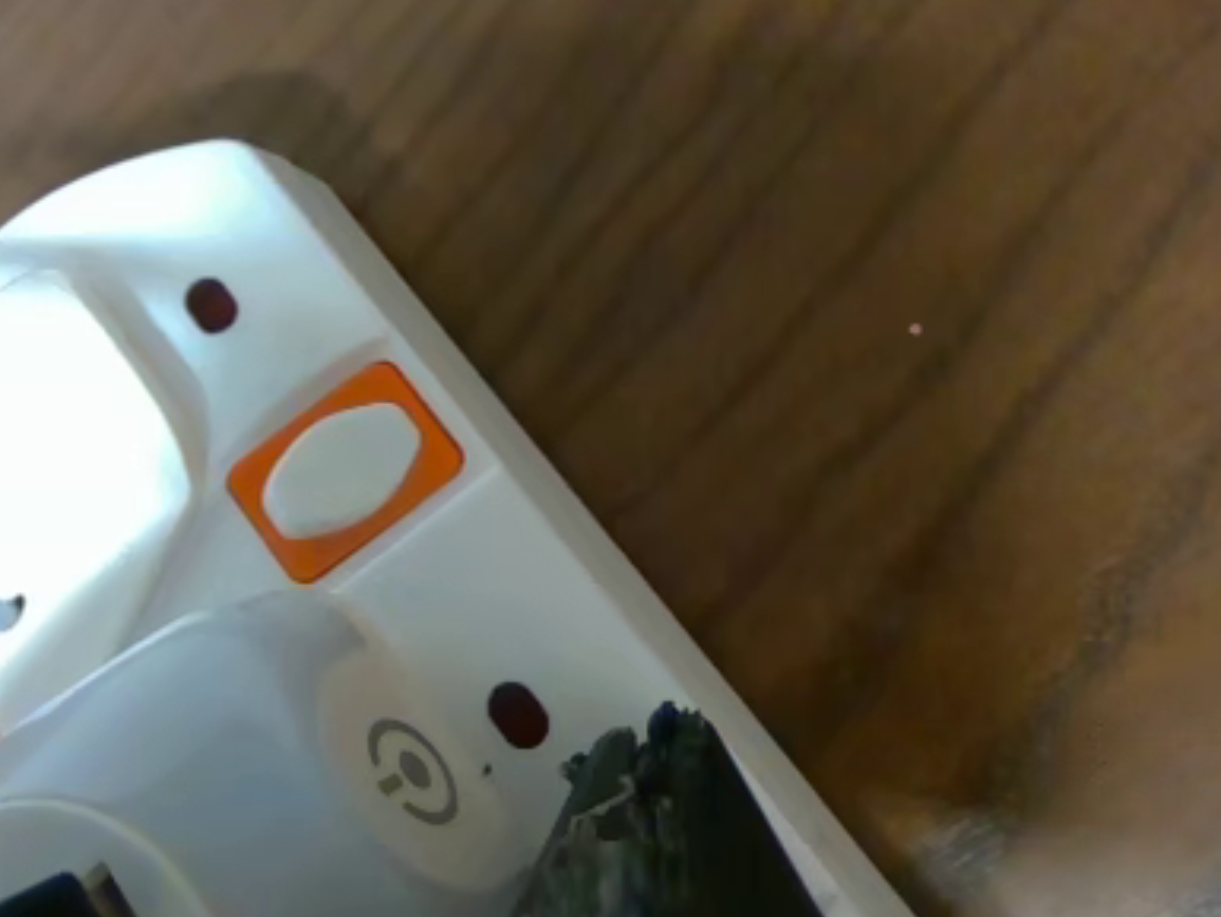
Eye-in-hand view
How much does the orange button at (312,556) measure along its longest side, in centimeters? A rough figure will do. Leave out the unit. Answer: 2
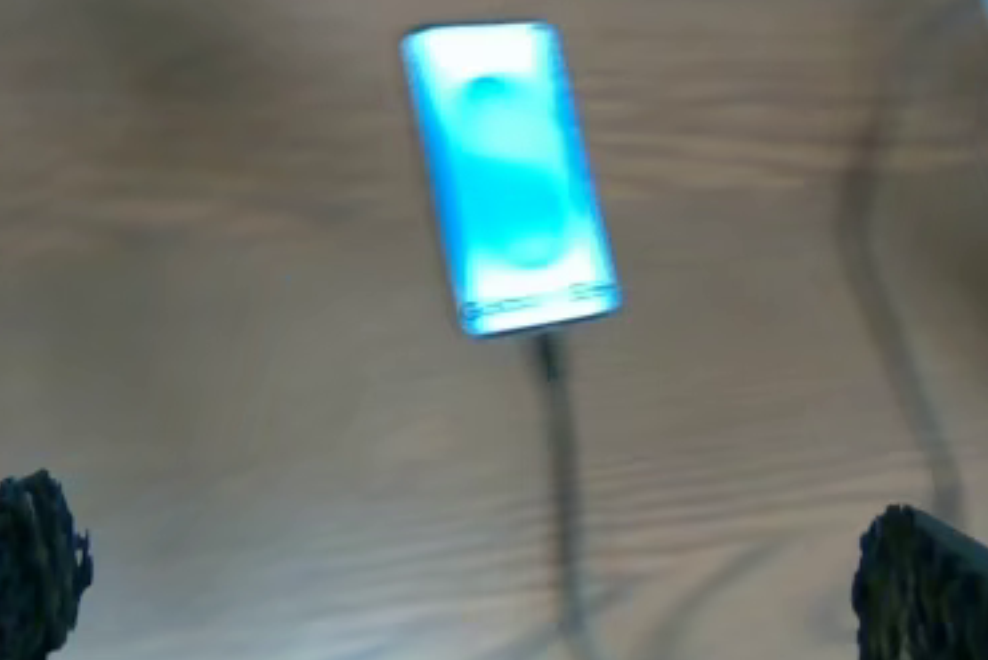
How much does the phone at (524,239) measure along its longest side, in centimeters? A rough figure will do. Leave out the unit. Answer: 16
